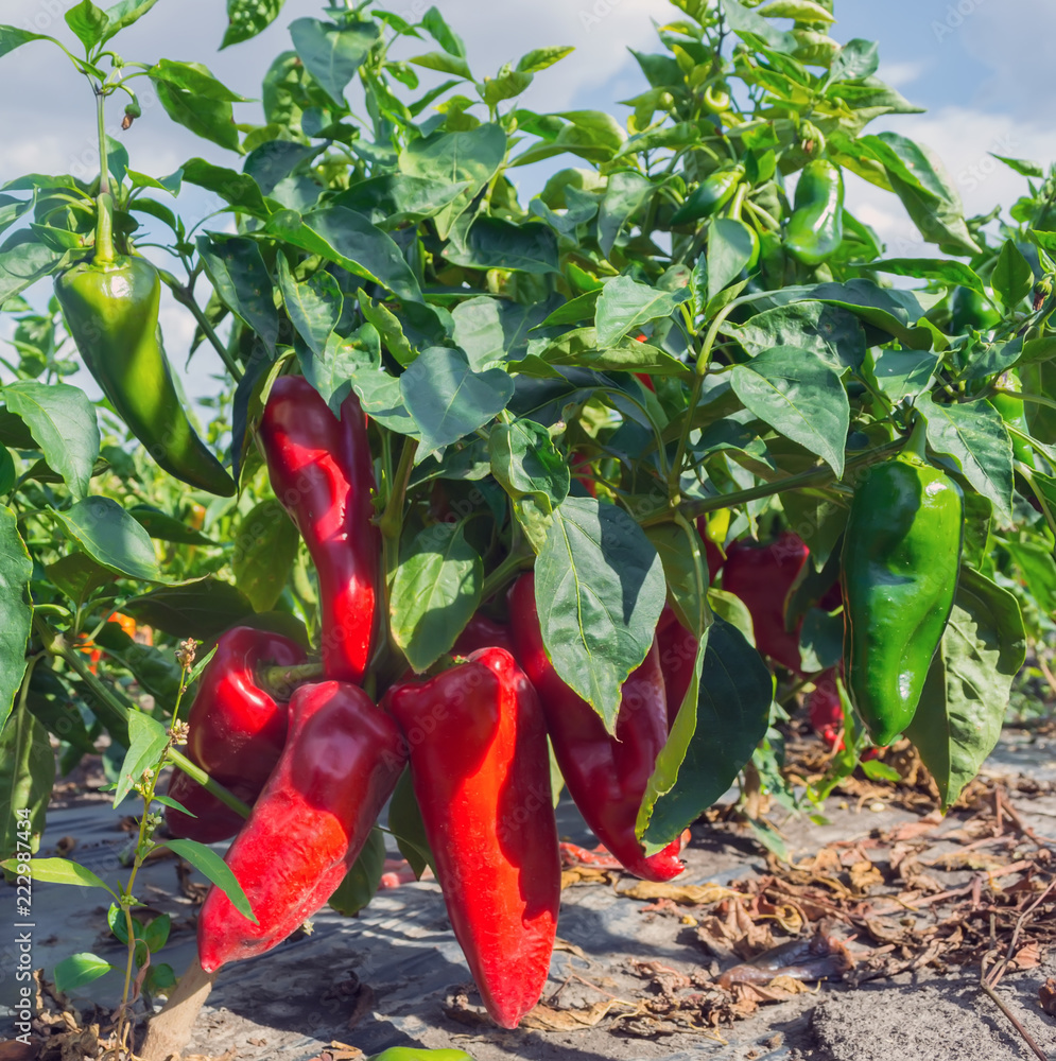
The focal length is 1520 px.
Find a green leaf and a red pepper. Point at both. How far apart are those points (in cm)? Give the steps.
Green leaf: pixel (969, 684), depth ~ 64.7 cm
Red pepper: pixel (489, 820), depth ~ 61.4 cm
Difference across the image ~ 20.9 cm
Depth difference = 64.7 - 61.4 = 3.3 cm
Distance = sqrt(difference across the image**2 + depth difference**2) = sqrt(20.9**2 + 3.3**2) = 21.2 cm
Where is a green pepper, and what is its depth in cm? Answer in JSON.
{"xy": [898, 583], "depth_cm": 58.1}
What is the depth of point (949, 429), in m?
0.544
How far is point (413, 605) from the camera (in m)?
0.609
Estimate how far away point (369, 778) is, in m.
0.613
